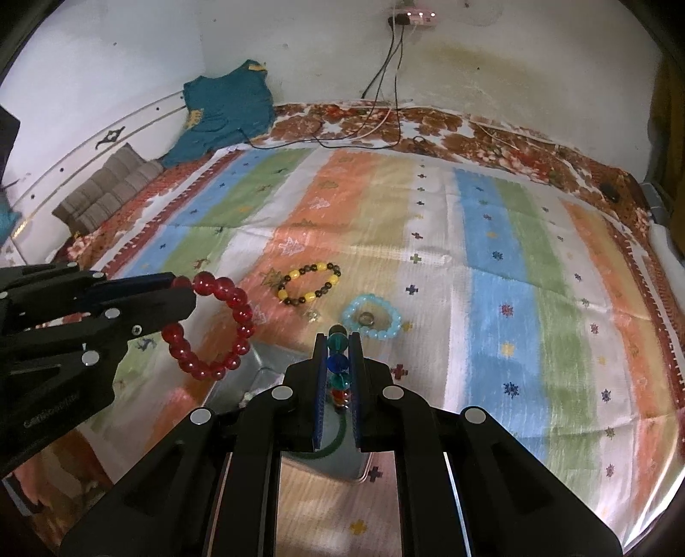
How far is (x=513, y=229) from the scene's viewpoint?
43.1 centimetres

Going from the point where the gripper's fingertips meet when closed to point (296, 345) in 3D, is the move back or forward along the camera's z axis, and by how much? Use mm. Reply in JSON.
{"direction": "forward", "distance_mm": 167}

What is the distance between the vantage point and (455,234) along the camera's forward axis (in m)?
0.42

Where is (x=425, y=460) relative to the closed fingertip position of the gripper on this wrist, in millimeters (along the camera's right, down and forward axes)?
(19, 7, -79)

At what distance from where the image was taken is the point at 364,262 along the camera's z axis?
1.245ft

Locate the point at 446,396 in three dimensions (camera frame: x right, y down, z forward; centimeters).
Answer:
(10.9, 12.1, 24.0)

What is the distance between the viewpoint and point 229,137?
766mm

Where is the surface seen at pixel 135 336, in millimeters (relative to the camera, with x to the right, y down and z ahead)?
(-88, 24, 85)

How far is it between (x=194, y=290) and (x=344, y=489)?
0.682ft

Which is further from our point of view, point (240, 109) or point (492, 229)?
point (240, 109)

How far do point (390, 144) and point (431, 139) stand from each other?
0.14 m

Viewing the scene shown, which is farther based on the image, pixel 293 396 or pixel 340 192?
pixel 340 192

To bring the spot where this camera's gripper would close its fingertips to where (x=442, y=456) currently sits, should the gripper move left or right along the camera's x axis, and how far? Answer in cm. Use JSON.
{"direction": "right", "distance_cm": 2.4}

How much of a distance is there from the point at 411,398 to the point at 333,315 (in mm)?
252

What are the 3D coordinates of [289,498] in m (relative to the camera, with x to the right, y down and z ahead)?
(-0.047, 0.196, 0.173)

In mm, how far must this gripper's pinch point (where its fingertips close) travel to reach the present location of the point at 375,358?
167

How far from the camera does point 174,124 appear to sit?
0.82 meters

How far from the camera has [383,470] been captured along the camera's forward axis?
193 millimetres

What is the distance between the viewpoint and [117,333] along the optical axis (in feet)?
0.24

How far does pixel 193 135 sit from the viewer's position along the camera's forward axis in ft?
2.42

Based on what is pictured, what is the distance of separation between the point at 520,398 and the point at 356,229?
13.79 inches

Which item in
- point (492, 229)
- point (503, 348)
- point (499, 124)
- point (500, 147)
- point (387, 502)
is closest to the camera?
point (387, 502)

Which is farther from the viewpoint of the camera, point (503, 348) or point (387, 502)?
point (503, 348)

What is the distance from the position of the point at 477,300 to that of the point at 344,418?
228 mm

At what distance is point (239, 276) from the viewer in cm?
36.6

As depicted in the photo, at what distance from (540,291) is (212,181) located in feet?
2.47

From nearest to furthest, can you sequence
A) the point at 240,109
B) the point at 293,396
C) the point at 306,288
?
1. the point at 293,396
2. the point at 306,288
3. the point at 240,109
